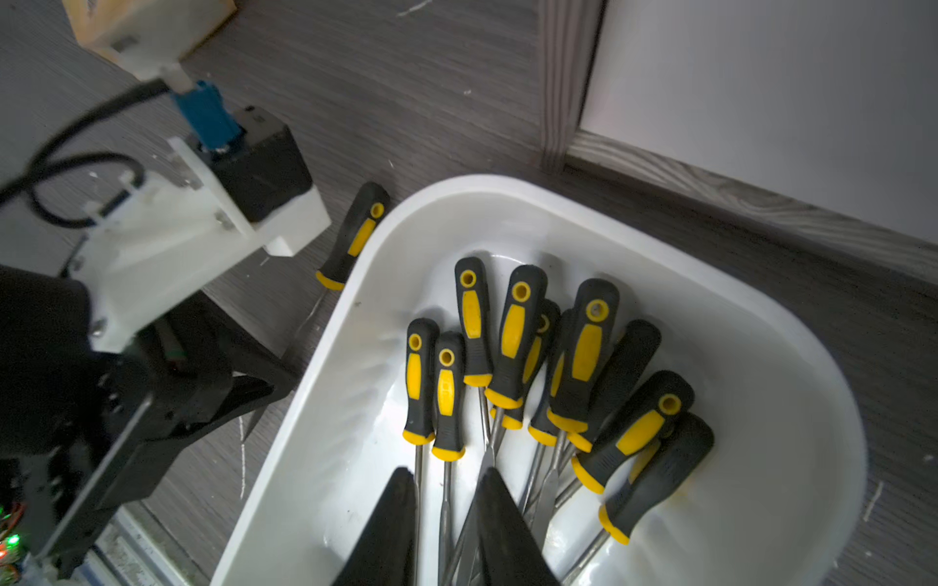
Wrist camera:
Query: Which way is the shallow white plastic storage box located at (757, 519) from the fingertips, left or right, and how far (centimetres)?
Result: It comes to 9.6 cm to the right.
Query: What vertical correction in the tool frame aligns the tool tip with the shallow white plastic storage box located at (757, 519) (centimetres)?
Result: Offset is 1.7 cm down.
